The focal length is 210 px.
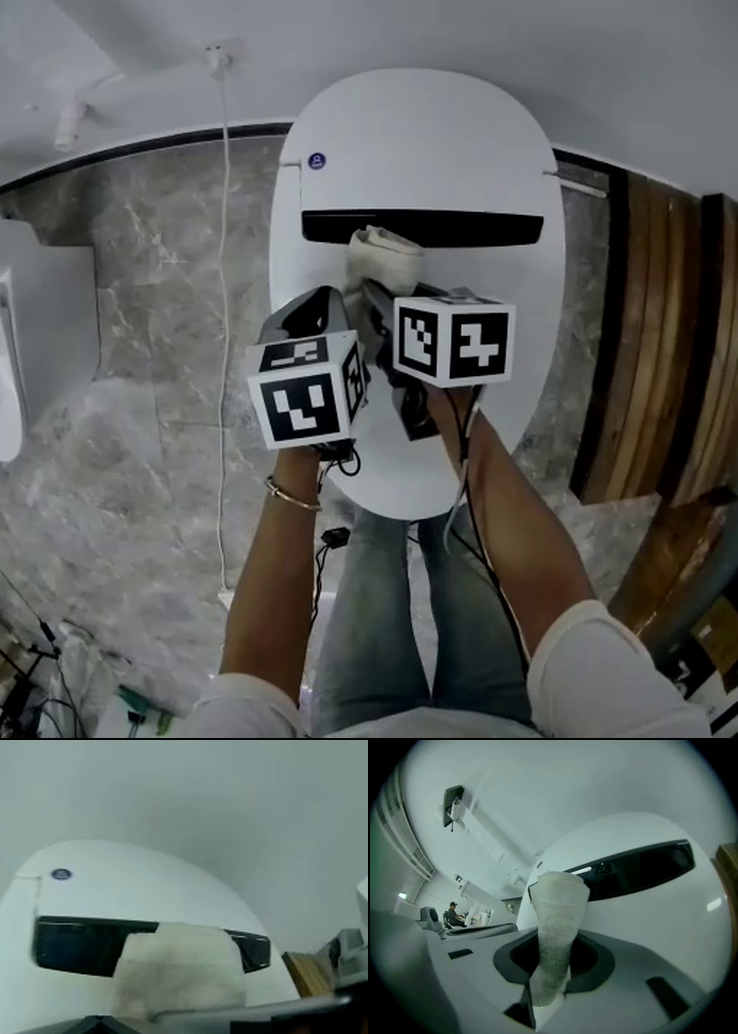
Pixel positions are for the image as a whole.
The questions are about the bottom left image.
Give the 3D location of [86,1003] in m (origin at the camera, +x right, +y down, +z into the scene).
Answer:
(-0.065, 0.085, 0.129)

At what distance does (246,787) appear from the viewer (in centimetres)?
47.0

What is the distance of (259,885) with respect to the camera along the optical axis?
2.201ft

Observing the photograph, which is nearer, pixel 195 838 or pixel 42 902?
pixel 42 902

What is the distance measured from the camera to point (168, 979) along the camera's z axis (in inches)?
4.87

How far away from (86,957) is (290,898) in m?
0.77

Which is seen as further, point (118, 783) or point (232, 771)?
point (232, 771)

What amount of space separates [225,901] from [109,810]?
26.1 centimetres

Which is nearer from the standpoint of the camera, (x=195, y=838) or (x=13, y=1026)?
(x=13, y=1026)

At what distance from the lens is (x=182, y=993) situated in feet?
0.39

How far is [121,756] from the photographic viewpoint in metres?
0.34

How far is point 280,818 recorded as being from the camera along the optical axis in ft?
1.82

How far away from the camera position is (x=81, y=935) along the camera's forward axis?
0.15 metres

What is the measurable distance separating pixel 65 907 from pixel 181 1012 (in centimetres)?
12.1

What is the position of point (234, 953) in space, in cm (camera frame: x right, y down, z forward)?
(3.4, 4.1, 13.9)

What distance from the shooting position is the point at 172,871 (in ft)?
1.08

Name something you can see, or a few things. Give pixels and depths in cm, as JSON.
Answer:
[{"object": "cloth", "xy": [179, 968], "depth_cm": 12.6}]

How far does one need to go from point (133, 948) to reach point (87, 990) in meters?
0.05
